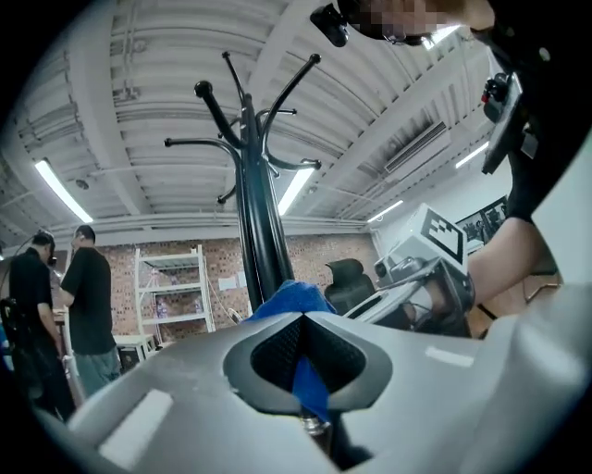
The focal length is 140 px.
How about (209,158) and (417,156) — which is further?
(417,156)

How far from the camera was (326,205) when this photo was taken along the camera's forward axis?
3.650 metres

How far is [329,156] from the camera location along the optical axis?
84.72 inches

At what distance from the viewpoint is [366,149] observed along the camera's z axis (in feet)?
6.000

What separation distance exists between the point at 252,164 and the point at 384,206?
4967mm

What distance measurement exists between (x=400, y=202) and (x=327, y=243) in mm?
2429

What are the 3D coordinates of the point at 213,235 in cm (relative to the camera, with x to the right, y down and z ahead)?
(-177.7, -14.1, 249.2)

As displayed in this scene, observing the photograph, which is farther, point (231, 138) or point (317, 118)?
point (317, 118)

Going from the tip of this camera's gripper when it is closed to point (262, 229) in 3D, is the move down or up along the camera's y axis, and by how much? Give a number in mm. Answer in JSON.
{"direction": "up", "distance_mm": 69}

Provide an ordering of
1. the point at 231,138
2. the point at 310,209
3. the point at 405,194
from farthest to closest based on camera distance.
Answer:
the point at 405,194
the point at 310,209
the point at 231,138

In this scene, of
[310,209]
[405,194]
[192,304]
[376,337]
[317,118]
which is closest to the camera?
[376,337]

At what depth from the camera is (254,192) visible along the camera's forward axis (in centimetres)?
16.5

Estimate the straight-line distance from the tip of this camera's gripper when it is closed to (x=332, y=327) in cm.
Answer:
3.2

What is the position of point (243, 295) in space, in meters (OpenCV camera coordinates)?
(-1.120, 1.017, 2.448)

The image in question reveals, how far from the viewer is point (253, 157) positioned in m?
0.183

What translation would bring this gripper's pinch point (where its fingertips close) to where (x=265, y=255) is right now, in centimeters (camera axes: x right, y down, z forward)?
(-4.8, -3.9, 3.4)

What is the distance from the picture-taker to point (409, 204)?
12.799 feet

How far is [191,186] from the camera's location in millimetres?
1844

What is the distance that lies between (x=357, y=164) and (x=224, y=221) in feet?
8.508

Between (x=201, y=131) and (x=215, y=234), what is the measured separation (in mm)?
1859

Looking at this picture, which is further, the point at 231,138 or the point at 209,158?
the point at 209,158

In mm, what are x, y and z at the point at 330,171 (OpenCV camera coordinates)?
(536, -1345, 2434)

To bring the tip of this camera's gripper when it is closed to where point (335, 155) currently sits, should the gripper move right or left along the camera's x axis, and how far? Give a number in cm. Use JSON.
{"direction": "right", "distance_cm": 56.5}

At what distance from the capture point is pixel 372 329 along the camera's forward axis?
7.0 cm

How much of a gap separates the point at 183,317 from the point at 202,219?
1.631m

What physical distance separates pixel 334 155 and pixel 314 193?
0.922 metres

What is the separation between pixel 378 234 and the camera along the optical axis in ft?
16.654
